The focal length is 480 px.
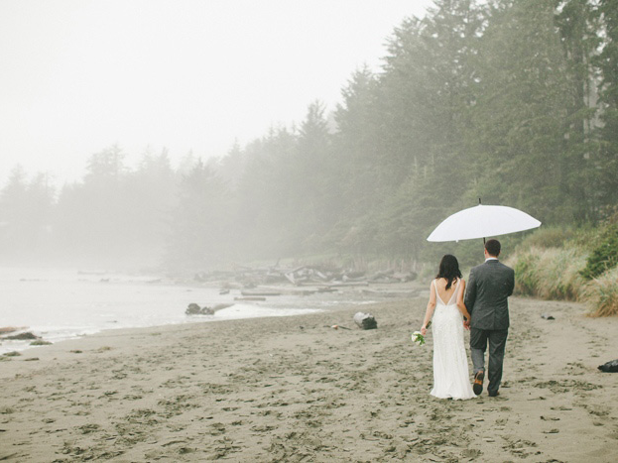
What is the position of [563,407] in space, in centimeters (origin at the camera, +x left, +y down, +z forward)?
(-280, 194, 531)

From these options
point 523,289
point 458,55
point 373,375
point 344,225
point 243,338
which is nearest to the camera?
point 373,375

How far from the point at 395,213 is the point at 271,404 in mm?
33431

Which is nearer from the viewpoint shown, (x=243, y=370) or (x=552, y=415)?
(x=552, y=415)

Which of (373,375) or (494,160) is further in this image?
(494,160)

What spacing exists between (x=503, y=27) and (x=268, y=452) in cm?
3446

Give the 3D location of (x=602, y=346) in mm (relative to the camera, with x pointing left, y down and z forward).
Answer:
(-5172, 2027, 8527)

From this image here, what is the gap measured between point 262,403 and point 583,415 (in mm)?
3666

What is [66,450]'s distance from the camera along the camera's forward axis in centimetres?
459

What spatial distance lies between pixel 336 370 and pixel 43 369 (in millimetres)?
5358

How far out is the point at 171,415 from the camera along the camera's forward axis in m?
5.75

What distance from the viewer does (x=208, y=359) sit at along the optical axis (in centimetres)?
950

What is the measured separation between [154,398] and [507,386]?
481 centimetres

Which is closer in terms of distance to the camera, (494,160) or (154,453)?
(154,453)

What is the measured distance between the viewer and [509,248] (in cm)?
2521

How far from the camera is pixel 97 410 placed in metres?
6.05

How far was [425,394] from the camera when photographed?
6.36 metres

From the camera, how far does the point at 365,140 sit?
52.4m

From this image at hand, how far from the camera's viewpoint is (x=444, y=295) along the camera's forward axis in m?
6.30

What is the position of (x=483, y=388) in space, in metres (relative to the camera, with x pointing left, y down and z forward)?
(-2.36, 2.12, 6.52)

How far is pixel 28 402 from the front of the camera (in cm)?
653

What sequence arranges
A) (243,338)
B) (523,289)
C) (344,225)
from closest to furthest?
(243,338) → (523,289) → (344,225)

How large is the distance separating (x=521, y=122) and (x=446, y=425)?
80.3 ft
